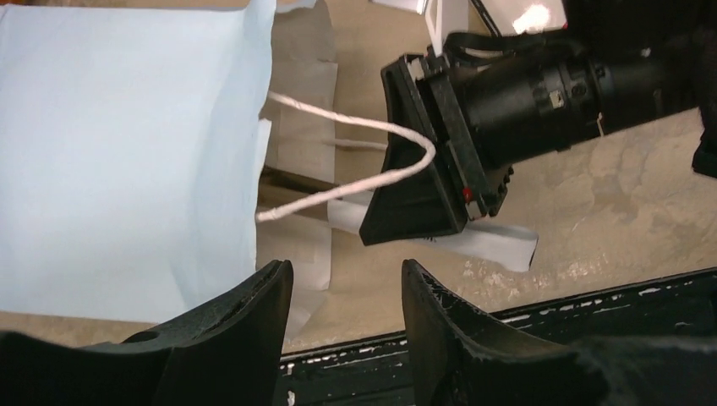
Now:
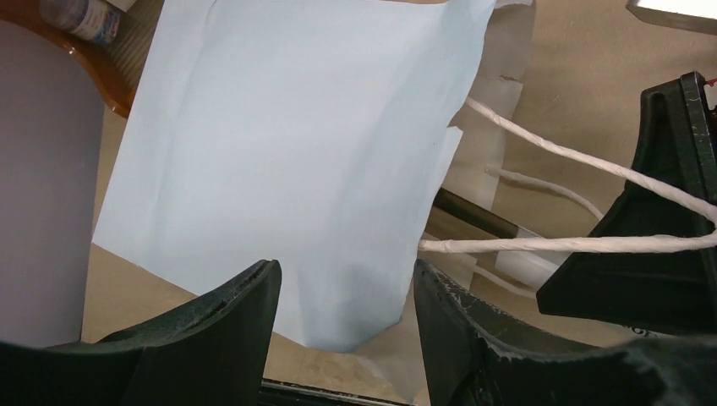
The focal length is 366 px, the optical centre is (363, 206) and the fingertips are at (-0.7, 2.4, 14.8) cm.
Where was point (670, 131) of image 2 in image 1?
[400, 96]
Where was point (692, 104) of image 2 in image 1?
[406, 77]
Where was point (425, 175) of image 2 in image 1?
[250, 162]
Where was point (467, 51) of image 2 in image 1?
[262, 54]
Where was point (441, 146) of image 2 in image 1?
[257, 137]
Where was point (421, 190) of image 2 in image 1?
[249, 175]
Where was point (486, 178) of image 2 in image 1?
[325, 148]
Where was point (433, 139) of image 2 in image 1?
[251, 131]
